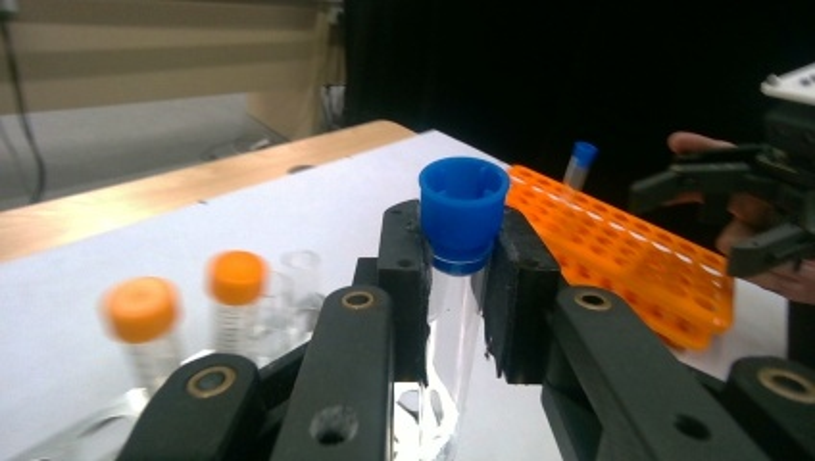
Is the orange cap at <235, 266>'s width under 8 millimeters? No.
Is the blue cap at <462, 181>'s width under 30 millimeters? Yes.
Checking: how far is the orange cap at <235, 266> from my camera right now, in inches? Around 6.1 inches.
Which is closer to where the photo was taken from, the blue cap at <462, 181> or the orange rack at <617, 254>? The blue cap.
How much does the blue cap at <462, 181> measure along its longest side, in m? Around 0.026 meters.
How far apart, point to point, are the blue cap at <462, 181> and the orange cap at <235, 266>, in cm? Around 9.9 centimeters.
